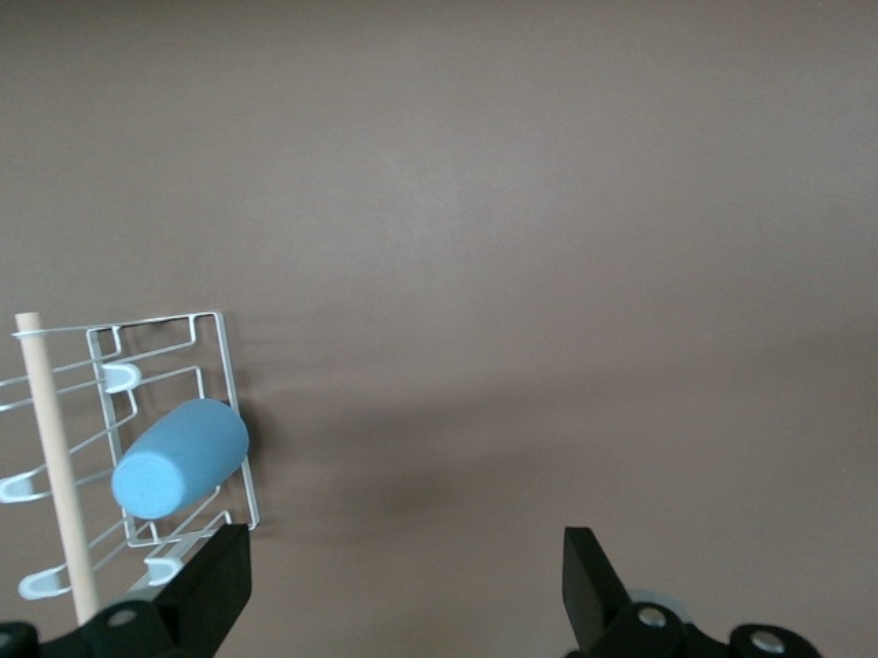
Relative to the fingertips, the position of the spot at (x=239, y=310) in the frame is higher.
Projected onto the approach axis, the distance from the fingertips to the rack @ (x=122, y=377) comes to 22 cm.
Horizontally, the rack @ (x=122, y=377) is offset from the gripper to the left.
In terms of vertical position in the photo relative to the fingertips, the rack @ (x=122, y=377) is further up.
